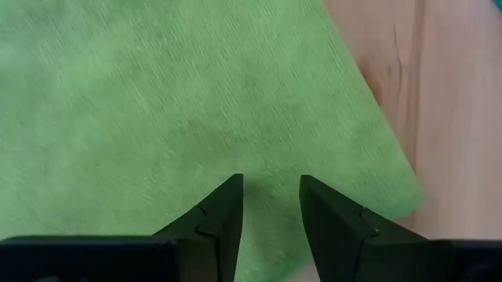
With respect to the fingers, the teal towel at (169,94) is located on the left.
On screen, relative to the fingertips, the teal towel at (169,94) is higher.
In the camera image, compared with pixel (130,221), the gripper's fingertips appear higher.
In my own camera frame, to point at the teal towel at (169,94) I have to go up.
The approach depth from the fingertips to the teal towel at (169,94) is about 1.9cm.
